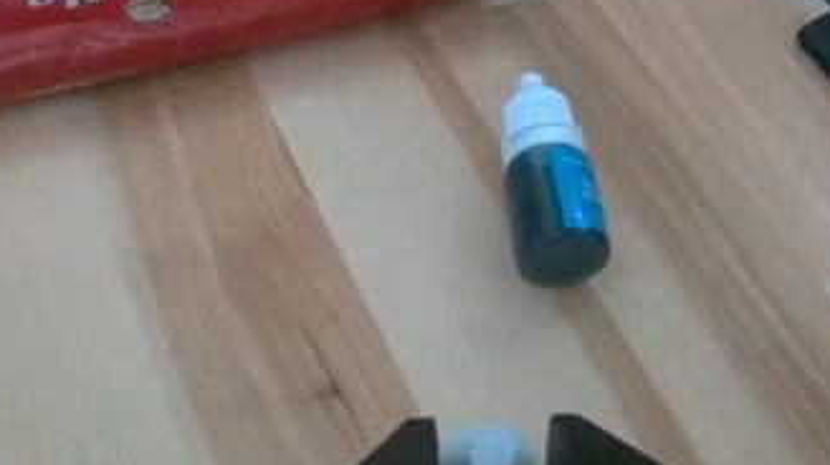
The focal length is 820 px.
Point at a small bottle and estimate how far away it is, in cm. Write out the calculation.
Pixel: (552, 188)
Opposite edges: (505, 187), (592, 171)
Span in the image = sqrt((592 - 505)^2 + (187 - 171)^2) = 88 px
True span ≈ 1.8 cm
Distance from the camera = focal length * true span / span in the image = 820 * 1.8 / 88 = 16.8 cm
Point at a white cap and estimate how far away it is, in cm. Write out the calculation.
Pixel: (540, 122)
Opposite edges: (505, 122), (571, 107)
Span in the image = sqrt((571 - 505)^2 + (122 - 107)^2) = 68 px
True span ≈ 1.5 cm
Distance from the camera = focal length * true span / span in the image = 820 * 1.5 / 68 = 18.1 cm
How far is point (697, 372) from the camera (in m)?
0.162
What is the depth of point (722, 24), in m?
0.207
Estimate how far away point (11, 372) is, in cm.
16.2
